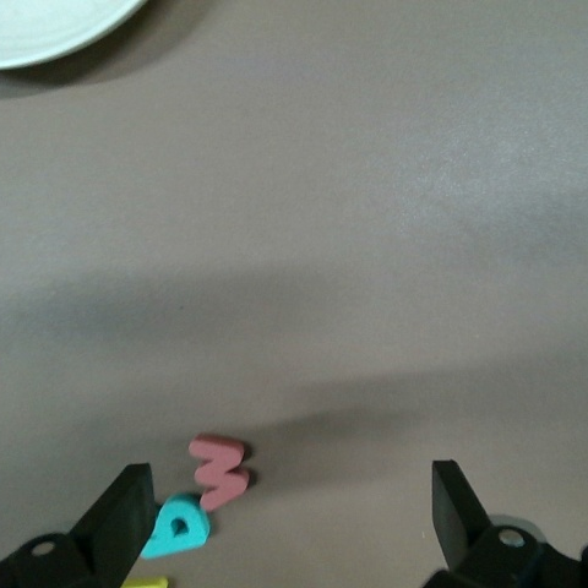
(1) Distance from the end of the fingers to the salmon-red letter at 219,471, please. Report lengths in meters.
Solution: 0.075 meters.
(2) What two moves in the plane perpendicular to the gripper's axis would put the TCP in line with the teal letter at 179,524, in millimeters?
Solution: Left 60 millimeters / down 60 millimeters.
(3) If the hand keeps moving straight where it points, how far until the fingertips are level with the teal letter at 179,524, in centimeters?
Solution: 6.1 centimeters.
